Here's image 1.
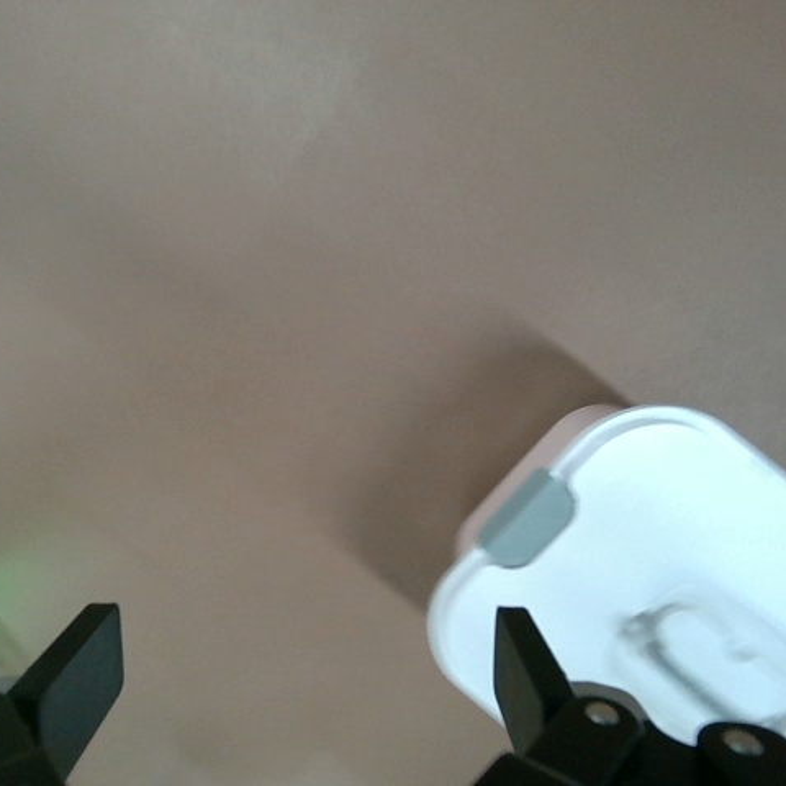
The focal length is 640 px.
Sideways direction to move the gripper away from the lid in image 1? Left
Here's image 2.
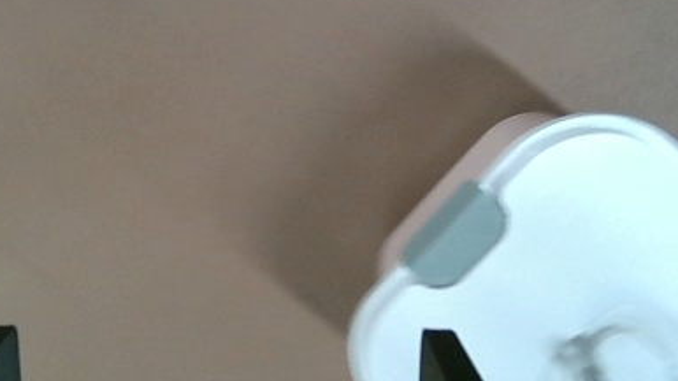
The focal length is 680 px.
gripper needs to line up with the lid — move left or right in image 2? Right
